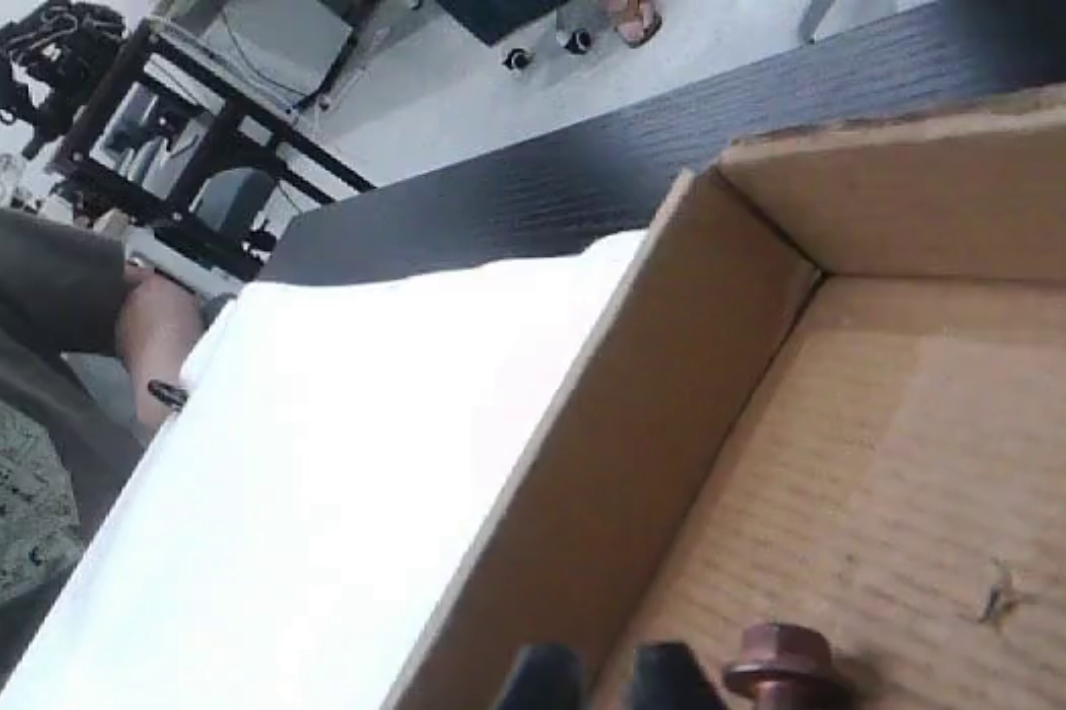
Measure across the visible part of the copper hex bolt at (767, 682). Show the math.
True size ≈ 1.6 cm
Edge pixels: (731, 664), (820, 709)
Size in pixels = √((820 - 731)² + (709 - 664)²) = 100 px
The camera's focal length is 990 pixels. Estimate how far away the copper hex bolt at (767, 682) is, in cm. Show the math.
Distance = focal length × true size / size in pixels = 990 × 1.6 / 100 = 15.8 cm
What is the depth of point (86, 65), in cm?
183.3
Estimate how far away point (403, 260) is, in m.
0.459
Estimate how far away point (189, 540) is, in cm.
47.9
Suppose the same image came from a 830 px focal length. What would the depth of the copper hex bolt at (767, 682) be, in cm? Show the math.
Distance = focal length × true size / size in pixels = 830 × 1.6 / 100 = 13.3 cm
